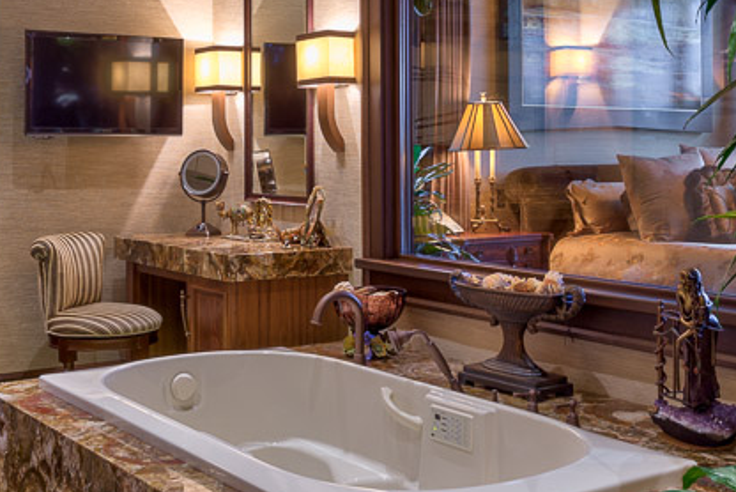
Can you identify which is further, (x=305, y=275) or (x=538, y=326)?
(x=305, y=275)

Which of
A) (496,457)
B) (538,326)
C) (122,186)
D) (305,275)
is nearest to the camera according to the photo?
(496,457)

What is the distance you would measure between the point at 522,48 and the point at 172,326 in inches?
89.4

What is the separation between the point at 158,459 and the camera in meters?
2.63

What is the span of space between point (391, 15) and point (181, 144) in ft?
5.09

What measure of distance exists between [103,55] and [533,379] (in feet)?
8.90

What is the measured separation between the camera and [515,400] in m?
3.25

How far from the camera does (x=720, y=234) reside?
3.23 meters

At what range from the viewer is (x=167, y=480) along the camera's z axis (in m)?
2.47

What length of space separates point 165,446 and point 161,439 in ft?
0.07

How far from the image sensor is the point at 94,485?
2.69 m

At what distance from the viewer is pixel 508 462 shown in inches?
116

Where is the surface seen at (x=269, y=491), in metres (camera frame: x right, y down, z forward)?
(-0.20, 0.49, 2.28)

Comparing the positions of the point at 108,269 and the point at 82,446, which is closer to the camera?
the point at 82,446

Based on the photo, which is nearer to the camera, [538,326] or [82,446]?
[82,446]

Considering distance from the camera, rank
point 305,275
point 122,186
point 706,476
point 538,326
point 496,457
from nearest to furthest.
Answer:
point 706,476 < point 496,457 < point 538,326 < point 305,275 < point 122,186

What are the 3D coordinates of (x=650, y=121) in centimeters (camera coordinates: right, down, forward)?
(85, -38, 338)

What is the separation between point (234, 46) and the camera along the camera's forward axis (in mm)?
5179

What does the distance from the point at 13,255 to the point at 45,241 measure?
277 mm

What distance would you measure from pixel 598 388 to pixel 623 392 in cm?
9

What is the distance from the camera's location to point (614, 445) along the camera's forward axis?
2.62 meters

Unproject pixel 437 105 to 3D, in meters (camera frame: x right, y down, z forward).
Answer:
(0.26, -0.52, 4.13)

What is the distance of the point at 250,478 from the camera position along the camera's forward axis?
7.74 feet
